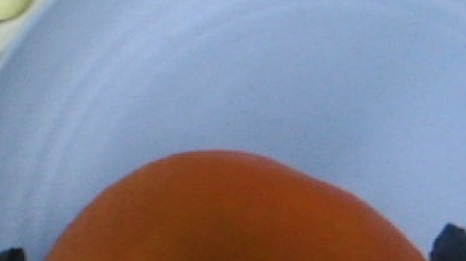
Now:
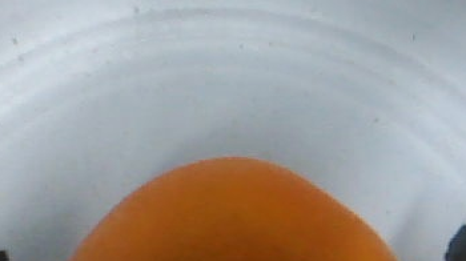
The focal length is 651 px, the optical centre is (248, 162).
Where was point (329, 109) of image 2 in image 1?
[433, 36]
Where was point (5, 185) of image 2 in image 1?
[188, 78]
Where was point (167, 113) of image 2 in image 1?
[308, 33]
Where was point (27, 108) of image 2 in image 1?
[205, 23]
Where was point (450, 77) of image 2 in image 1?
out of view
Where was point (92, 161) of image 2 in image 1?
[251, 65]
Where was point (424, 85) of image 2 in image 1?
out of view
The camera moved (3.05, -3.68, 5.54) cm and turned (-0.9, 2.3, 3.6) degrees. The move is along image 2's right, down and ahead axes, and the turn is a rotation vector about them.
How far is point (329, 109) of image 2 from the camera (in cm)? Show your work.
Match in image 1: (433, 36)
Lens distortion: small
Corrected for the turn = (433, 36) rotated by (0.9, -2.3, -3.6) degrees = (397, 16)
Parallax in y = 16 − 109 = -93 px
Pixels from centre = 16 − 162 = -146 px
Depth = (focal length × move down − pixels from centre × move ahead) / parallax = (651 × (-3.68) − (-146) × 5.54) / (-93) = (-2395.68 − (-808.84)) / (-93) = -1586.84 / (-93) = 17.1 cm
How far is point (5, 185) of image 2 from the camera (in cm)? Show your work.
Match in image 1: (188, 78)
Lens distortion: small
Corrected for the turn = (188, 78) rotated by (0.9, -2.3, -3.6) degrees = (156, 72)
Parallax in x = 156 − 5 = 151 px
Pixels from centre = 156 − 248 = -92 px
Depth = (focal length × move right − pixels from centre × move ahead) / parallax = (651 × 3.05 − (-92) × 5.54) / 151 = (1985.55 − (-509.68)) / 151 = 2495.23 / 151 = 16.5 cm
